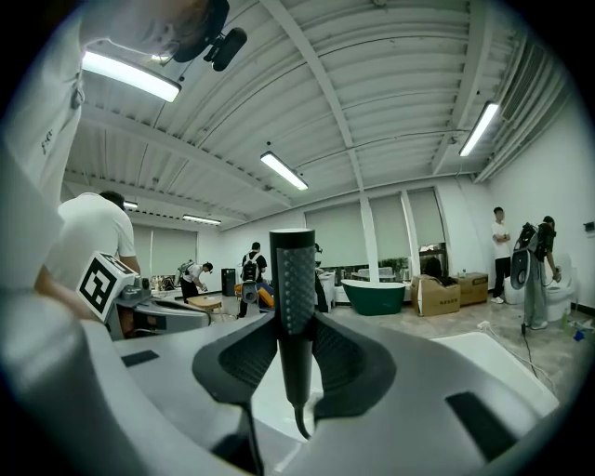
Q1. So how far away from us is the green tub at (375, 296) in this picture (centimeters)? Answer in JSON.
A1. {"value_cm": 217.4}

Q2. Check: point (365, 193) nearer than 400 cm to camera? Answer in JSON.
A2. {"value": true}

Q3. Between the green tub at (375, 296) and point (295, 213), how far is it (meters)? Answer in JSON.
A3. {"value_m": 2.785}

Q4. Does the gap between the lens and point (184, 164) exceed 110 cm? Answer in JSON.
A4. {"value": true}

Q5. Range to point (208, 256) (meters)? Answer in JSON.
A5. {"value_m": 4.625}

